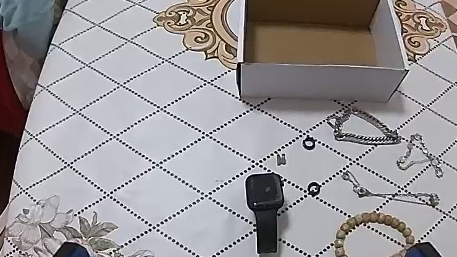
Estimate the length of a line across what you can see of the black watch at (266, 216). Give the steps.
Physical size ≈ 7.9 cm
Edge pixels: (262, 173), (271, 254)
Apparent size = sqrt((271 - 262)^2 + (254 - 173)^2) = 81 px
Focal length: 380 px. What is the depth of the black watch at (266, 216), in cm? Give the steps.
Depth = focal length * physical size / apparent size = 380 * 7.9 / 81 = 37.1 cm
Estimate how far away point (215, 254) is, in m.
0.365
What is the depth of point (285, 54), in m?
0.462
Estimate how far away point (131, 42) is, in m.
0.473
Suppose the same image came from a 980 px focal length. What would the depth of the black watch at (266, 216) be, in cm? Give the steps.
Depth = focal length * physical size / apparent size = 980 * 7.9 / 81 = 95.6 cm
